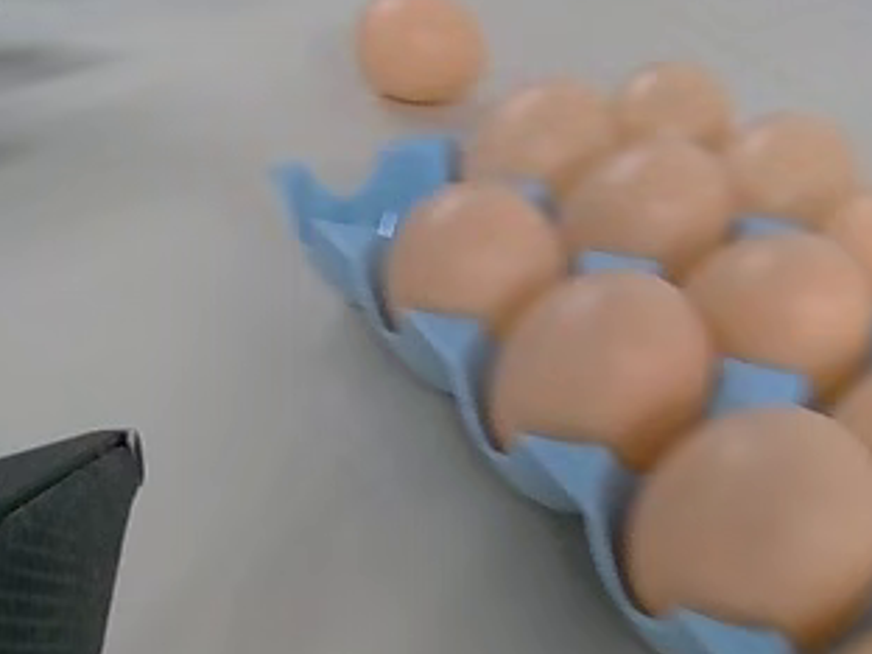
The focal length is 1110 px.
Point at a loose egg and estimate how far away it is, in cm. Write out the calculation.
Position in the image: (417, 46)
Edge pixels: (356, 48), (487, 48)
Size in the image = 487 - 356 = 131 px
True size ≈ 5.0 cm
Depth = focal length * true size / size in the image = 1110 * 5.0 / 131 = 42.4 cm
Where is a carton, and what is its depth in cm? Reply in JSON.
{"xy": [440, 353], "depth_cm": 23.0}
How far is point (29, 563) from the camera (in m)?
0.077
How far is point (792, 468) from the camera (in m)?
0.181
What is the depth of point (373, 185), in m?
0.300
